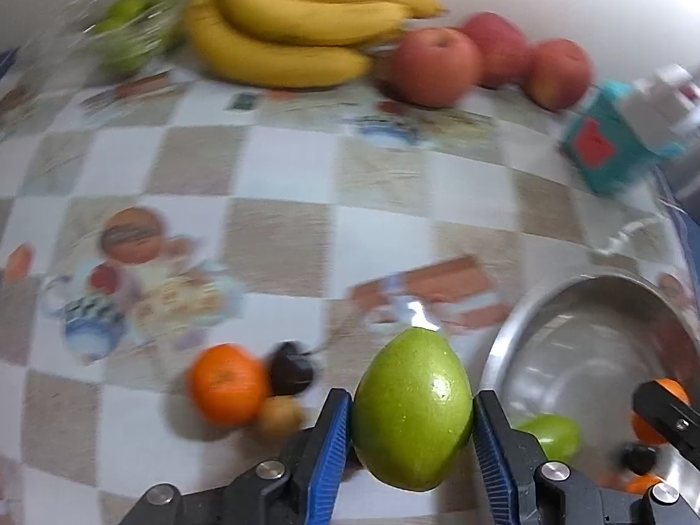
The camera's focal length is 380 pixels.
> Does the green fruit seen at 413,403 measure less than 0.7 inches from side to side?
No.
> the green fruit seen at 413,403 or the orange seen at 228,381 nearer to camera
The green fruit.
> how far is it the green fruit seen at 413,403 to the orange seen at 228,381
Around 3.8 inches.
